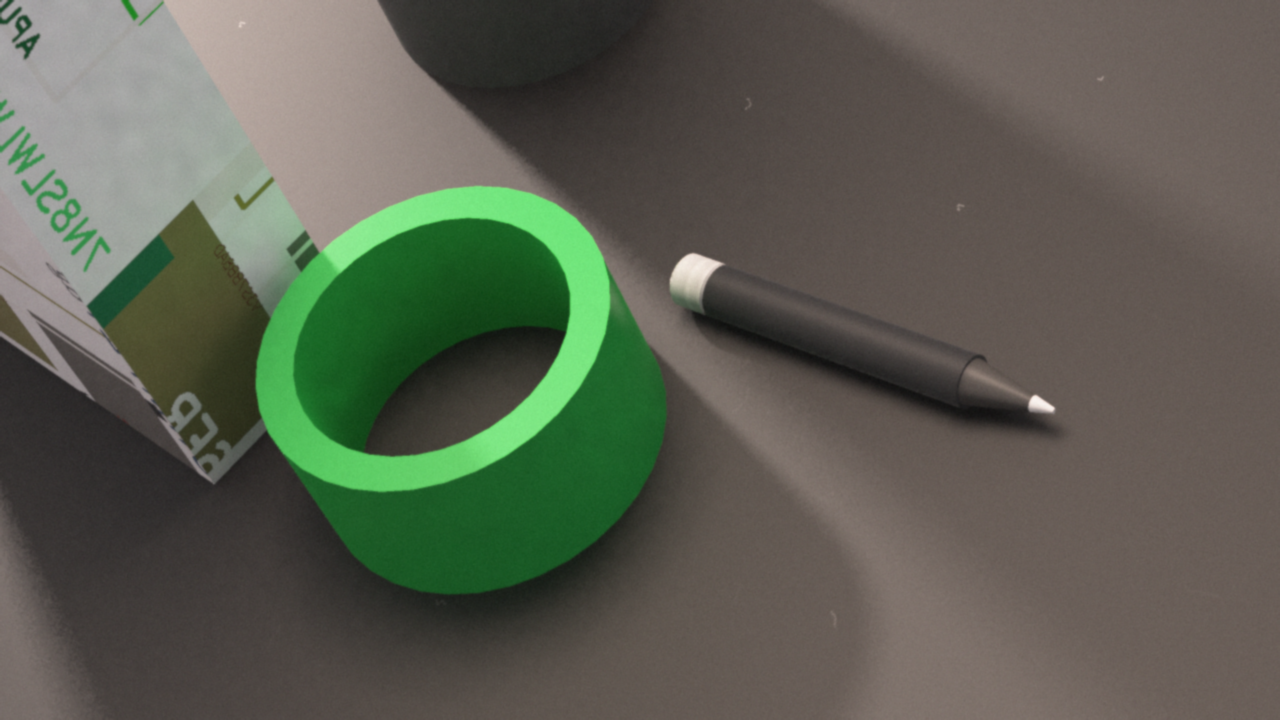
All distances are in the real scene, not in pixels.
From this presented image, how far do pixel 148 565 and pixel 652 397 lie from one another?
148 millimetres

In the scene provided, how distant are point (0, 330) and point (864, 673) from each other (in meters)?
0.298

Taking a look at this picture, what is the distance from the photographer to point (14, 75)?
31.86 inches

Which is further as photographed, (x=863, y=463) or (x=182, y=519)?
(x=182, y=519)

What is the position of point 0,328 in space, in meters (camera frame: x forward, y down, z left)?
(0.970, -0.009, 0.185)

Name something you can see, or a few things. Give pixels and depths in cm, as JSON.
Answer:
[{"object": "marker", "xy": [847, 337], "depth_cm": 86.3}]

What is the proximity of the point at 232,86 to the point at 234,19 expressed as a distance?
0.028 m

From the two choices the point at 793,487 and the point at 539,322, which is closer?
the point at 793,487

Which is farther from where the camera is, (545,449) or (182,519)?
(182,519)

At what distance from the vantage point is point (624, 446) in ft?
2.823

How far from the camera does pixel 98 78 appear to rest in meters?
0.828

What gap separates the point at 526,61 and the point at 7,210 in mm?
187

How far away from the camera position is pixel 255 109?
100.4 cm

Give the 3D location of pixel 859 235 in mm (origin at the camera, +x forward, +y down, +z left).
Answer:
(901, -33, -59)

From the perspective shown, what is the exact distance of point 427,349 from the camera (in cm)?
92.0

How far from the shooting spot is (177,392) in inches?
35.18

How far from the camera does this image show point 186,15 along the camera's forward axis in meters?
1.039

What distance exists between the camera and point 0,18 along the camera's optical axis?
79.9 centimetres
